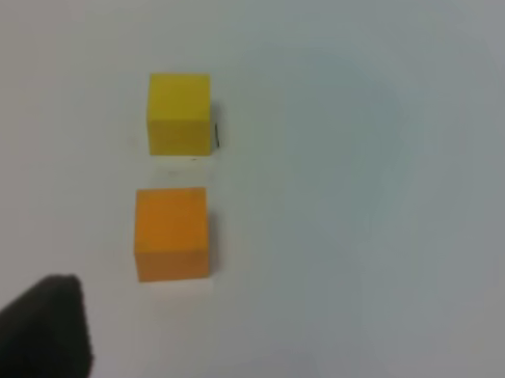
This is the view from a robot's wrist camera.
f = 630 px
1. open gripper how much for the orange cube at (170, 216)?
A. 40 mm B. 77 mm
A
